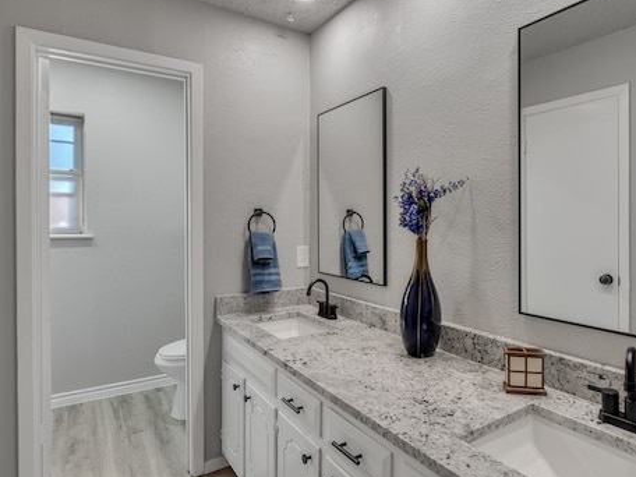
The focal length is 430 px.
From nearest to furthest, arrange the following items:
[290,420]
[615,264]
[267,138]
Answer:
1. [615,264]
2. [290,420]
3. [267,138]

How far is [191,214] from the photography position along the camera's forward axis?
2349 millimetres

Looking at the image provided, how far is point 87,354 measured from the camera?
136 inches

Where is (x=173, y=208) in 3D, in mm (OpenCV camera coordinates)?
(-1166, -248, 3704)

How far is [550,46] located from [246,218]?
1730mm

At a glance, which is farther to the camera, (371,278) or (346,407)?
(371,278)

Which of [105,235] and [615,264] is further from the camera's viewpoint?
[105,235]

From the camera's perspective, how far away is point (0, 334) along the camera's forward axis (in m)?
2.01

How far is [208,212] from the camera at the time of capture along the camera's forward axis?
2.39 metres

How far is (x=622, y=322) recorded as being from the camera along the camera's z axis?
43.6 inches

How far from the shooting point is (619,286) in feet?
3.67

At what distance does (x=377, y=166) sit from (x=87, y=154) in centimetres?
240

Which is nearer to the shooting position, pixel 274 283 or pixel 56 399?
pixel 274 283

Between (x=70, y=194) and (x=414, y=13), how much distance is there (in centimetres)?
284

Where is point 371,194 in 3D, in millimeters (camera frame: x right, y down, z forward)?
(273, -219, 2128)

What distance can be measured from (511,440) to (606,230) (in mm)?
638

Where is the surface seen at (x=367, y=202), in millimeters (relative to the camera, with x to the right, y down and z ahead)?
(255, -180, 2158)

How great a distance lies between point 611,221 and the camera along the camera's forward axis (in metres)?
1.13

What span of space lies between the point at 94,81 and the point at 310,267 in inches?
87.0

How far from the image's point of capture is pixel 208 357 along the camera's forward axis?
7.96ft

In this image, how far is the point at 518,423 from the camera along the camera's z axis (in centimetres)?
112

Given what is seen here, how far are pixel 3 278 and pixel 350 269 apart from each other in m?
1.53

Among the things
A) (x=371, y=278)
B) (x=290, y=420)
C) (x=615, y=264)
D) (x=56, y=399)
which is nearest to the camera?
(x=615, y=264)
